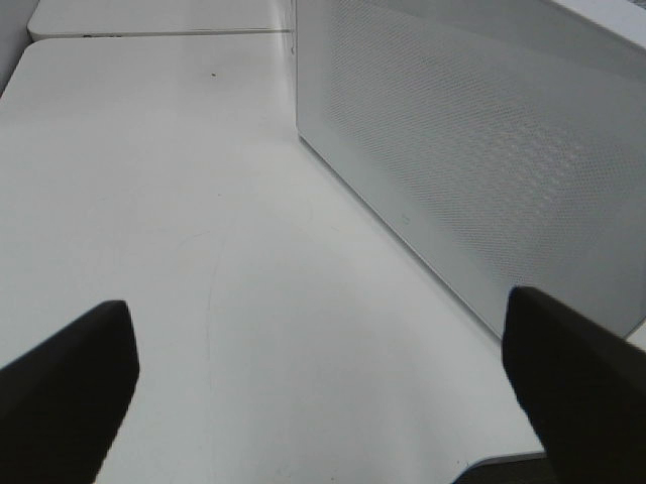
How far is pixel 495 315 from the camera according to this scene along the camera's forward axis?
1.294 feet

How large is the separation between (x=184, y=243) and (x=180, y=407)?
0.156m

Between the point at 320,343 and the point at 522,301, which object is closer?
the point at 522,301

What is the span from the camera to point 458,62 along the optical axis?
1.032ft

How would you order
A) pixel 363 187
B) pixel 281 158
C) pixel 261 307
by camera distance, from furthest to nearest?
pixel 281 158, pixel 363 187, pixel 261 307

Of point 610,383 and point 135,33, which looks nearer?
point 610,383

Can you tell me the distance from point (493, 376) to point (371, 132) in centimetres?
22.0

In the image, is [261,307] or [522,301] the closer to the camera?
[522,301]

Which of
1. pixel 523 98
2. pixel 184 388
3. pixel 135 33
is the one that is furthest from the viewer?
pixel 135 33

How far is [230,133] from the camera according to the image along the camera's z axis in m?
0.577

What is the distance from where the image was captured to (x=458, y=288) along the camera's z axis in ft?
1.379

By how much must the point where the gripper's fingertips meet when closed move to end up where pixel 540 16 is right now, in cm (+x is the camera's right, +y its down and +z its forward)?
(11.1, -13.5, 13.4)

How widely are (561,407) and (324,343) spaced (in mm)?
310

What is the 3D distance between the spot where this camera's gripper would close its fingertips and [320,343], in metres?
0.286

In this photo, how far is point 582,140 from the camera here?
0.856 feet

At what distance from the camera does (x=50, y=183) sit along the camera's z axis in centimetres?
51.7

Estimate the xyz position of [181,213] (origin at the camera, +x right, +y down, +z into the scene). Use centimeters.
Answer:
(-13.8, -0.7, 49.1)

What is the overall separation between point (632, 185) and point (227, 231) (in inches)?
13.17

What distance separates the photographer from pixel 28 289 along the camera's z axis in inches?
16.88

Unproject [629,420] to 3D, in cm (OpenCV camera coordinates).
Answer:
(4.8, 3.1, 7.8)

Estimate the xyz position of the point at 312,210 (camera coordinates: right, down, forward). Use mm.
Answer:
(-9, -10, 497)

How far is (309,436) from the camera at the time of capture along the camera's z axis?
351 mm

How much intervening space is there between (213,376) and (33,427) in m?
0.312

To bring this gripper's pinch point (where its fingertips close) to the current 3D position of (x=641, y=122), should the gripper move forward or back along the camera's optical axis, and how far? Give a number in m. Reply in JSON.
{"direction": "forward", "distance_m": 0.110}

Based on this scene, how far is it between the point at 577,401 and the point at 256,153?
1.598ft

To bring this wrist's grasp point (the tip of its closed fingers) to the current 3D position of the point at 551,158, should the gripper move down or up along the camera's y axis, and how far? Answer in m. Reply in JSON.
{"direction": "up", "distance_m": 0.066}

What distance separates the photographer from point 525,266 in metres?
0.335
